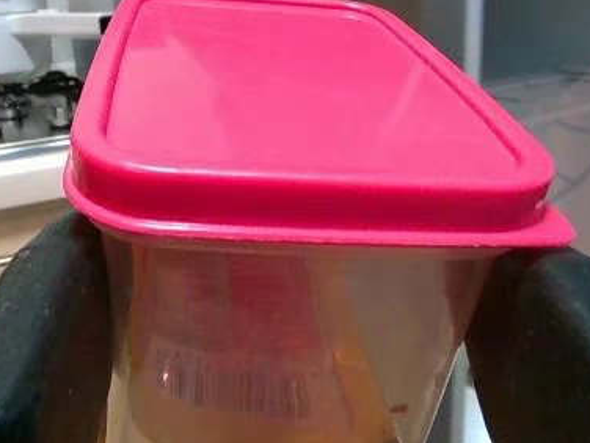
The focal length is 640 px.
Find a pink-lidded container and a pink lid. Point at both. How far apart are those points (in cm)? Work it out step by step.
Pink-lidded container: at (303, 189), depth: about 7.2 cm
Pink lid: at (240, 117), depth: about 8.8 cm
Gap across the image: about 1.2 cm
Depth gap = 8.8 - 7.2 = 1.6 cm
Distance = sqrt(gap across the image^2 + depth gap^2) = sqrt(1.2^2 + 1.6^2) = 2.0 cm
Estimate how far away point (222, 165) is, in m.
0.07
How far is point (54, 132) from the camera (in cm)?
72.8
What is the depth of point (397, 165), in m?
0.08
